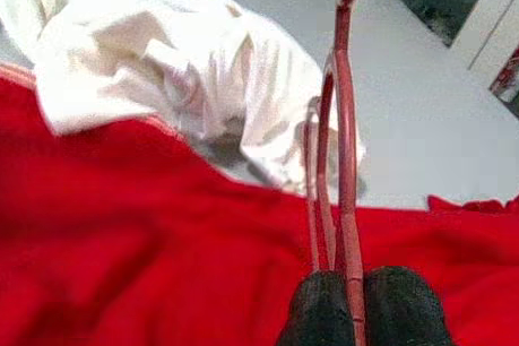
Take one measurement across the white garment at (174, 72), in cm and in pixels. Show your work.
Real size ≈ 21.8 cm
Opposite edges: (7, 32), (307, 105)
Apparent size = √((307 − 7)² + (105 − 32)²) = 309 px
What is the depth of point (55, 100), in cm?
27.0
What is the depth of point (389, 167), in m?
0.430
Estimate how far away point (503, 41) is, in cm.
99.3
